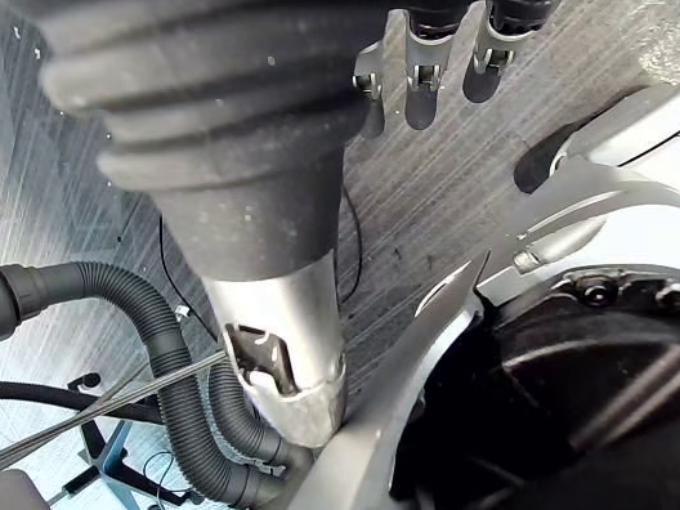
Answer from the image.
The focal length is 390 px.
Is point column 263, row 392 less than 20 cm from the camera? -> Yes
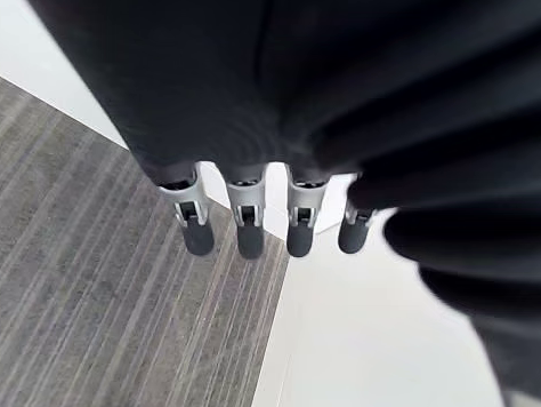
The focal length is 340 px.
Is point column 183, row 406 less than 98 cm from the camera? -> Yes
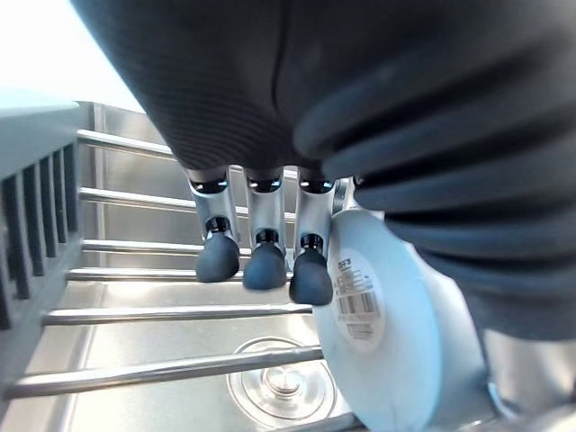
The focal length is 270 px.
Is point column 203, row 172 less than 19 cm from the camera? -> Yes
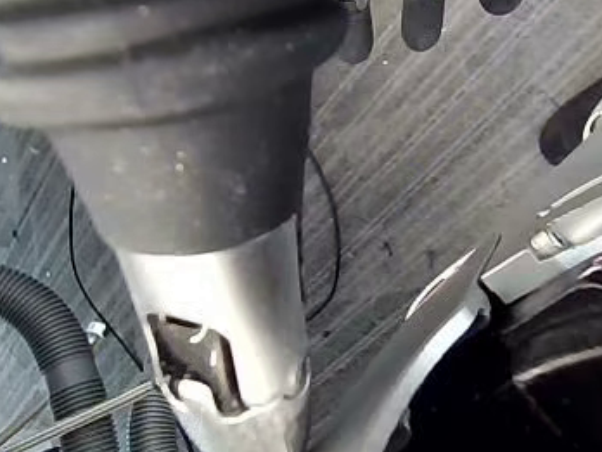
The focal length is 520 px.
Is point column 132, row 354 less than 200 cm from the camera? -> Yes
